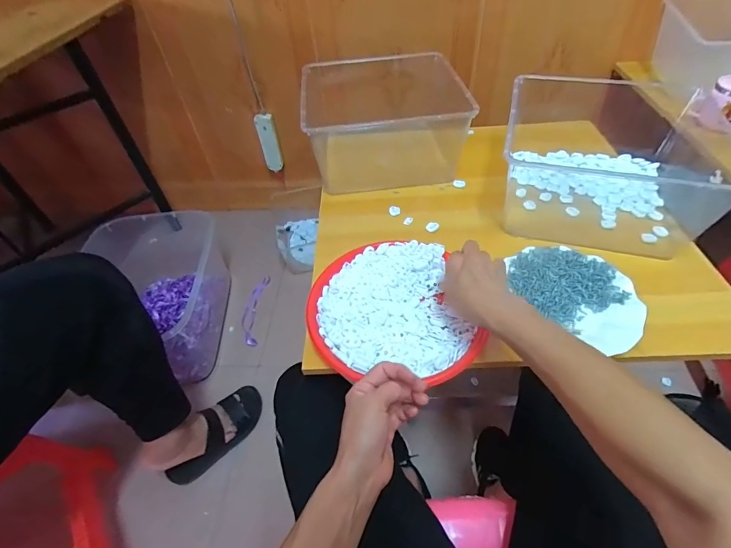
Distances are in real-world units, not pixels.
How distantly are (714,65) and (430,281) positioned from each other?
73.3cm

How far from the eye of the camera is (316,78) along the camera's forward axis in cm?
101.1

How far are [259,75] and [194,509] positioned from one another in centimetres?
107.3

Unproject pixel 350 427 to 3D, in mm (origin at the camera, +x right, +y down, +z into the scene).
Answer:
(-14, 144, 361)

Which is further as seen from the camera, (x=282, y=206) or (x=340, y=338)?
(x=282, y=206)

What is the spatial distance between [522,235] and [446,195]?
15.4 centimetres

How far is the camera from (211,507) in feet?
2.774

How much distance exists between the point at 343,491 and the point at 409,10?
1.044 m

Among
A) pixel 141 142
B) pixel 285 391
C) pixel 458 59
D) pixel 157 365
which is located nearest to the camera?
pixel 285 391

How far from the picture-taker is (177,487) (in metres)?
0.816

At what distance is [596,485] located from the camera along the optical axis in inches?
18.34

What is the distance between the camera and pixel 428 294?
0.541 metres

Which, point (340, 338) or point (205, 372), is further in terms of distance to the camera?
point (205, 372)

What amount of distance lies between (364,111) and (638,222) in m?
0.744

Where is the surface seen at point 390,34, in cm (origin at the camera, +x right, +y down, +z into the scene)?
(6.6, -61.9, 98.1)

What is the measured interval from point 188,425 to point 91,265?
0.450 metres

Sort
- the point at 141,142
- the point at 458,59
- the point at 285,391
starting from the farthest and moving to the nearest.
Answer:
the point at 141,142 > the point at 458,59 > the point at 285,391

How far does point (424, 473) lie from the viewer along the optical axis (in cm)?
77.7

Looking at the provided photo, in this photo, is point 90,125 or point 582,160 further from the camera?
point 90,125

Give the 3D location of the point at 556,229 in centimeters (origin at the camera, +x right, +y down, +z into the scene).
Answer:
(31.3, -7.3, 62.1)

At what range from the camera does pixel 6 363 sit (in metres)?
0.438

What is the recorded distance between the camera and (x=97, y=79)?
94.4 centimetres

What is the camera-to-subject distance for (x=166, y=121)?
1.128 metres
